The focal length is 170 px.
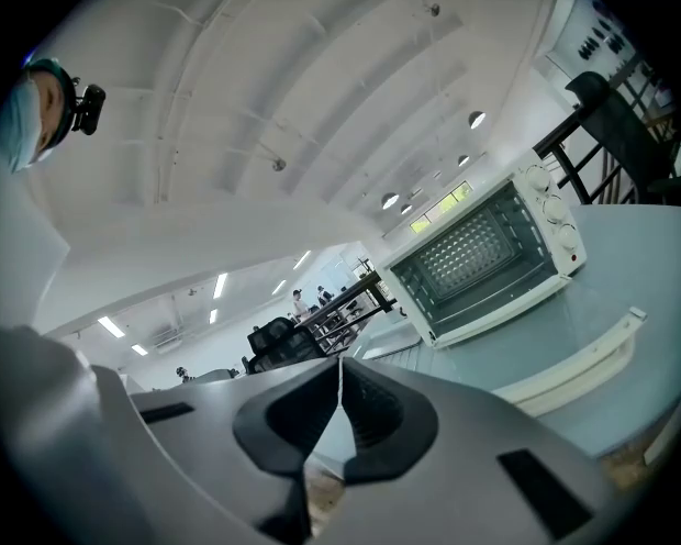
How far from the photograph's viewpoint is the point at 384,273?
38.3cm

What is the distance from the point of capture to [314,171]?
11.315 ft

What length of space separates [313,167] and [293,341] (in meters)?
3.59

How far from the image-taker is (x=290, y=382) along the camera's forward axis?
0.07 m

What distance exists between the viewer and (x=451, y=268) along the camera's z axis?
515 millimetres

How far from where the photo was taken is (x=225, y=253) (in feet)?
6.86

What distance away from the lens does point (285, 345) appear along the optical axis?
110.6 centimetres

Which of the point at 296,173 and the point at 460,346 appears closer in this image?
the point at 460,346

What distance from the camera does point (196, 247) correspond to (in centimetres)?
178.7

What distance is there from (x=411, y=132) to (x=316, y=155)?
2.56 meters

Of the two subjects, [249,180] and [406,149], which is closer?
[249,180]

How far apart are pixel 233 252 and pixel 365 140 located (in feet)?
11.90

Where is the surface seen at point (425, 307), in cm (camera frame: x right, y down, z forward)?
(22.6, 9.1, 40.8)

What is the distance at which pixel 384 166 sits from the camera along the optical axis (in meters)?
4.09

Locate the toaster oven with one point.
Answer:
[487,259]

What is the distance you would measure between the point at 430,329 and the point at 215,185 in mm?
3493

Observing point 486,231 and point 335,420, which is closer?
point 335,420

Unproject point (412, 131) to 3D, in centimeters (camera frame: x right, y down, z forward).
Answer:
(182.1, -360.6, 331.0)
